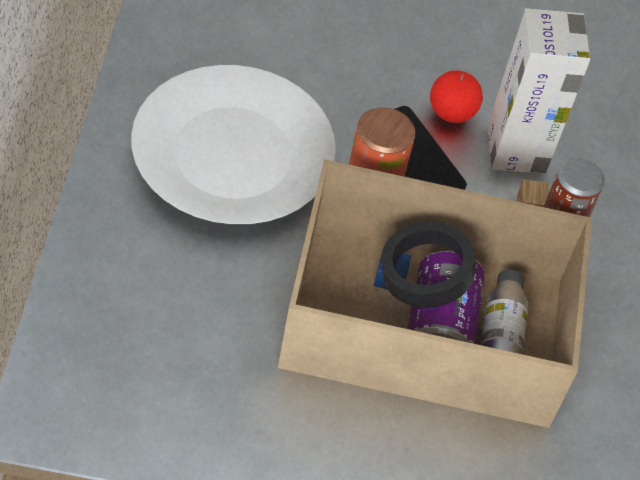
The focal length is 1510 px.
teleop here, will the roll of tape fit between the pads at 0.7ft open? yep
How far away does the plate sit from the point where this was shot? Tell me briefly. Looks like 6ft.
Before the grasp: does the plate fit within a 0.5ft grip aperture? nope
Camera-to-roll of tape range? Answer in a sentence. It's 5ft away.
